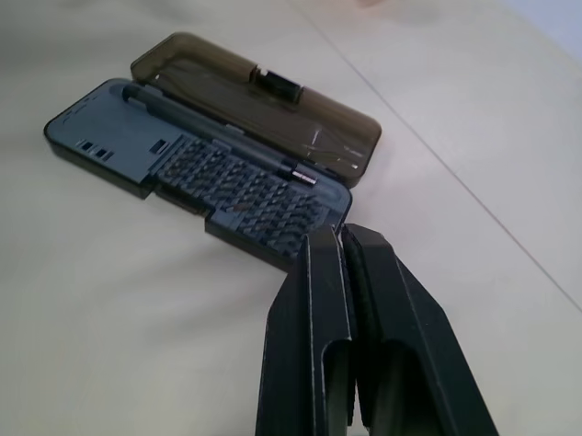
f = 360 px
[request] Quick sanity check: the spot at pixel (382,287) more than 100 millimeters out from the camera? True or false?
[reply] false
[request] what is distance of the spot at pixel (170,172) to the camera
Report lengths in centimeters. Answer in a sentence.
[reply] In camera coordinates, the spot at pixel (170,172) has a depth of 24 centimeters.
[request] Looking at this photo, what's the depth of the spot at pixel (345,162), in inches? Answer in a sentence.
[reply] The range from the camera to the spot at pixel (345,162) is 12 inches.
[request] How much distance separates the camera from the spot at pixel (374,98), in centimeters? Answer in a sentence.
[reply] Relative to the camera, the spot at pixel (374,98) sits at a depth of 39 centimeters.
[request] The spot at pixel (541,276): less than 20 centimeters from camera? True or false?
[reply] false
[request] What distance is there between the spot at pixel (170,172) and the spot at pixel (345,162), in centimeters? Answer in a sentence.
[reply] The straight-line distance between the spot at pixel (170,172) and the spot at pixel (345,162) is 14 centimeters.
